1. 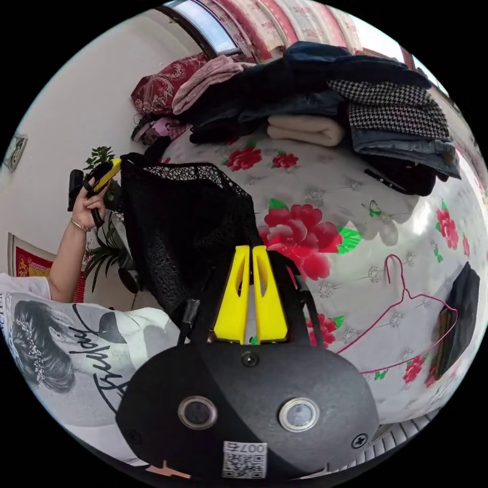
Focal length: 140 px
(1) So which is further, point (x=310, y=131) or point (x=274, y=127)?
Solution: point (x=274, y=127)
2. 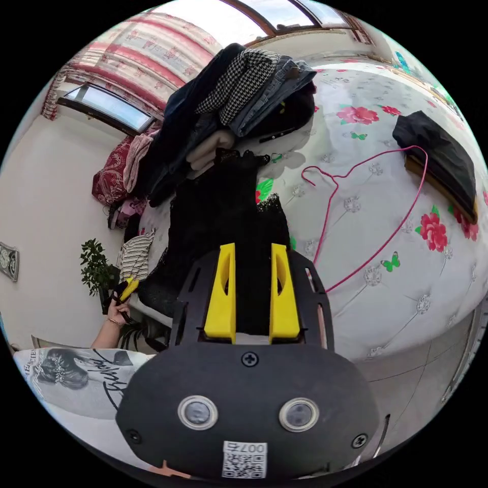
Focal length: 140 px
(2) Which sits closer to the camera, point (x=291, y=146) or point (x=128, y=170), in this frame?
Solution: point (x=291, y=146)
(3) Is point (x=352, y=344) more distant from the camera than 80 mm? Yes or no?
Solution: yes
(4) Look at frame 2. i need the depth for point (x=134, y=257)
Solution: approximately 696 mm
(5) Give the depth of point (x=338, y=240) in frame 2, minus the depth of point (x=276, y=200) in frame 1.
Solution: -144 mm
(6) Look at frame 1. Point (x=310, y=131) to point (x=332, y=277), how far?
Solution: approximately 446 mm
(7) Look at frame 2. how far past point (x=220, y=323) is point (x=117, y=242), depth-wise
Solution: approximately 1161 mm
